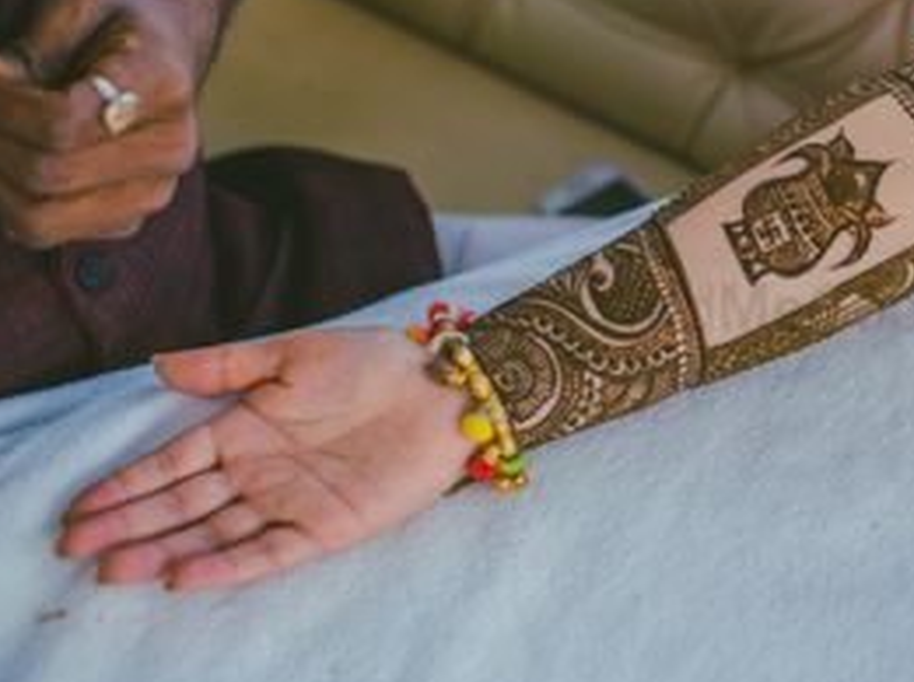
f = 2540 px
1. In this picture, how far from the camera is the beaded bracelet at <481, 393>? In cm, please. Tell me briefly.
94.1 centimeters.
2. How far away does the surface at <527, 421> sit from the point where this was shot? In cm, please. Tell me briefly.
Maybe 94.5 centimeters.
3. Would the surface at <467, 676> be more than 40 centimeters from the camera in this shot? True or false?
True
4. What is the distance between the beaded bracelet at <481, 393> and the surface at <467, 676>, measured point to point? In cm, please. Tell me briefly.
Somewhere around 10.9 centimeters.
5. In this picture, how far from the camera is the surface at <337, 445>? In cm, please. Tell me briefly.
93.2 centimeters or so.
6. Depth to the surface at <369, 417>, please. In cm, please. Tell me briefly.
93.5 centimeters.
